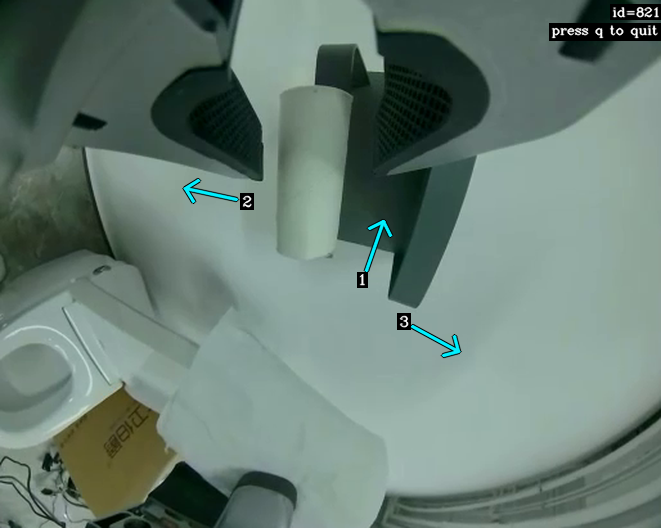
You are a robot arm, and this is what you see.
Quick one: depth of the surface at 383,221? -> 0.20 m
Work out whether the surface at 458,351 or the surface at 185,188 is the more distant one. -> the surface at 185,188
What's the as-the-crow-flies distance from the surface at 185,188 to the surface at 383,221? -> 0.32 m
